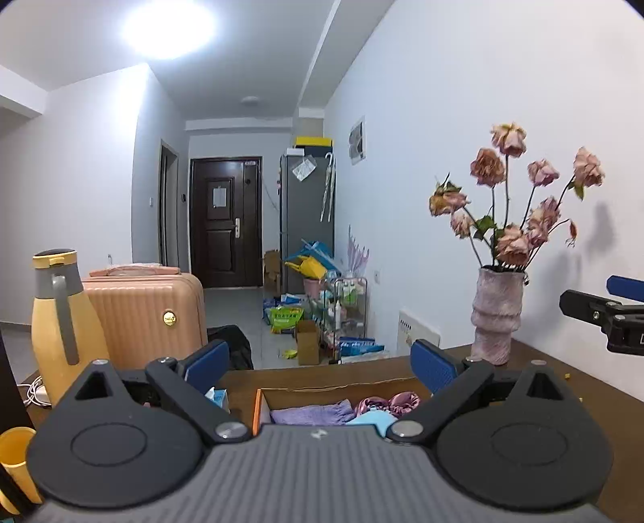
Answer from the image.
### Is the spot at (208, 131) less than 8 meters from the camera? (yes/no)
yes

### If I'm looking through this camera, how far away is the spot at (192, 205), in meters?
4.49 meters

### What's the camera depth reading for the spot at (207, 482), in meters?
0.04 meters

